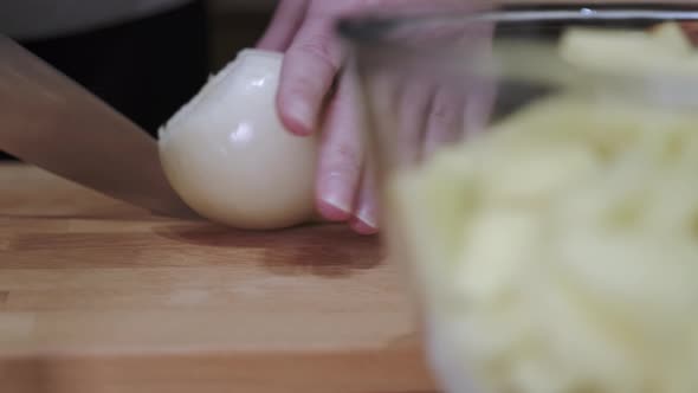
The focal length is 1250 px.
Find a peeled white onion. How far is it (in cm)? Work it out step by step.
Location: (241, 150)
Endpoints: (218, 75), (265, 229)
Apparent span = √((265 - 218)² + (229 - 75)²) = 161 px
Physical span ≈ 7.3 cm
Depth = focal length · physical span / apparent span = 1250 · 7.3 / 161 = 56.7 cm
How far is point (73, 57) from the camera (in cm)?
73.5
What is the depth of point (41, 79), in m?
0.615
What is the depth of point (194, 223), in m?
0.606
